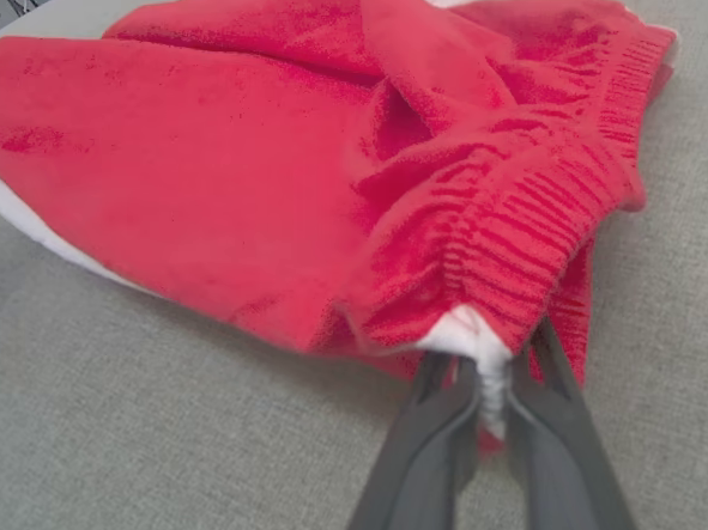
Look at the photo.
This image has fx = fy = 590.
Point (273, 148) vs point (689, 525), which is nearer the lens?
point (689, 525)
Can you tell me whether point (165, 24) or point (474, 72) is closer to the camera?
point (474, 72)
does point (592, 80) exceed 400 mm in distance from the camera
nope
